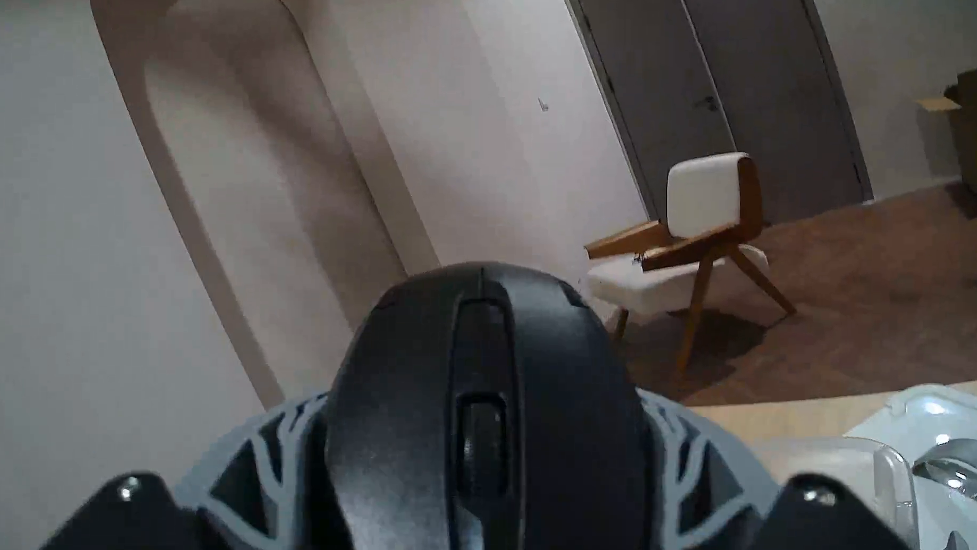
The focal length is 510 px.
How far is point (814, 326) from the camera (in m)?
2.180
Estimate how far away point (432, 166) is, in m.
1.960
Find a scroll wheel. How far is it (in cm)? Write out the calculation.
Location: (481, 418)
Edges: (482, 498), (484, 400)
Size in pixels = √((484 − 482)² + (498 − 400)²) = 98 px
Physical size ≈ 1.6 cm
Distance = focal length × physical size / size in pixels = 510 × 1.6 / 98 = 8.3 cm
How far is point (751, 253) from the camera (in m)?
2.314
